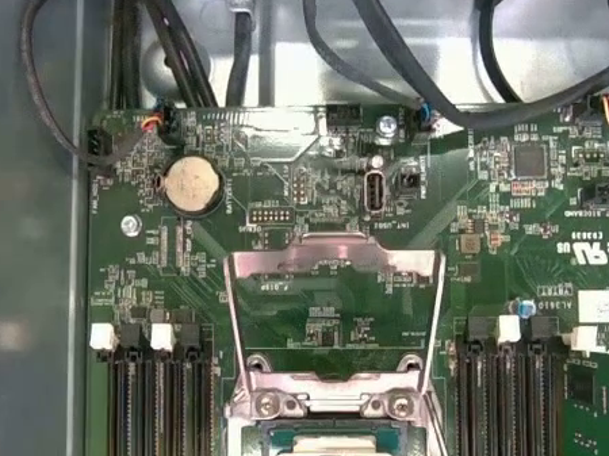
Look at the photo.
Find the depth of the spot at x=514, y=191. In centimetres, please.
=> 19.5
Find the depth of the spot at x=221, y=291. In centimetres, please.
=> 19.0
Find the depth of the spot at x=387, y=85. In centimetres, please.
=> 21.6
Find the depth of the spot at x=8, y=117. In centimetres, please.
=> 15.7
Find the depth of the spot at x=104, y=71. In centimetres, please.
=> 22.0
